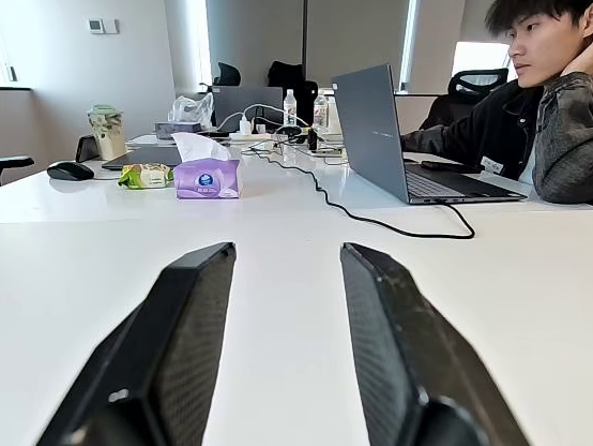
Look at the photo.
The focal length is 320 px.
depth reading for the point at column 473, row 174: 0.897 meters
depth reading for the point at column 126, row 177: 0.723 meters
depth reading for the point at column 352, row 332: 0.086 meters
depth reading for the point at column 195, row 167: 0.649 meters
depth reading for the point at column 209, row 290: 0.074 meters
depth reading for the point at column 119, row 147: 1.074 meters
